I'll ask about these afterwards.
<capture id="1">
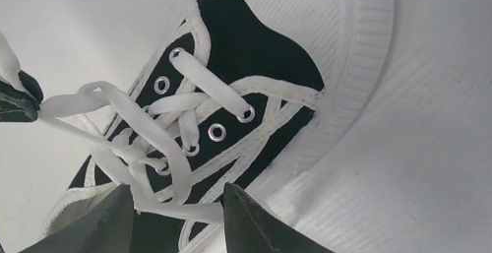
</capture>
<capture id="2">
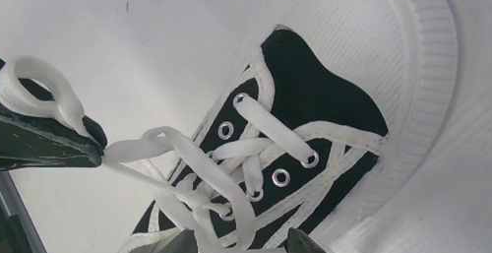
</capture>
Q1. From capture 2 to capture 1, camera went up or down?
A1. down

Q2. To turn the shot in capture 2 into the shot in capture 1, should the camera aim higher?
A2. no

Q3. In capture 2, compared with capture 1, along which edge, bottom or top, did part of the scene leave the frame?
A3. bottom

